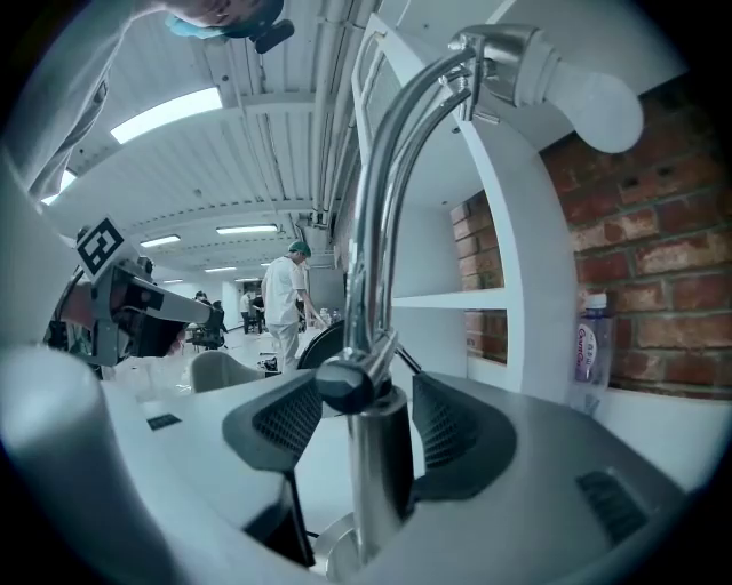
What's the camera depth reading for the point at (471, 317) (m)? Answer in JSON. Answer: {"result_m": 0.483}
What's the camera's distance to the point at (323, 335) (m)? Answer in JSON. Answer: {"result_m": 0.360}
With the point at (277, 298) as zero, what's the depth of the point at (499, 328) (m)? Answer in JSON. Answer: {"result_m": -1.144}
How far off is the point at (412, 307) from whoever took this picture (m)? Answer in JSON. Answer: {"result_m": 0.373}
